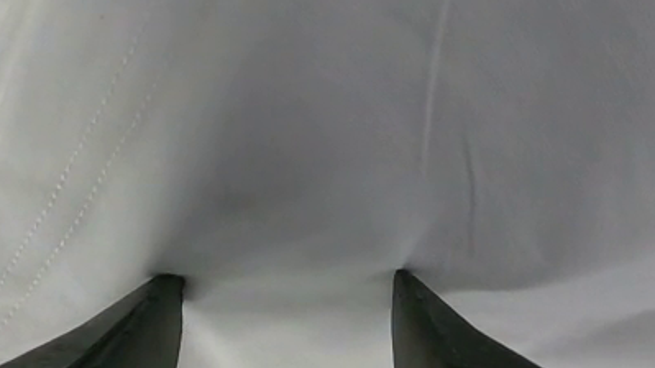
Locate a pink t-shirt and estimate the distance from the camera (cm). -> No pink t-shirt in view, so I can't say.
From the jaws, how far left or right is the cloth near (294,30)? -> right 0.3cm
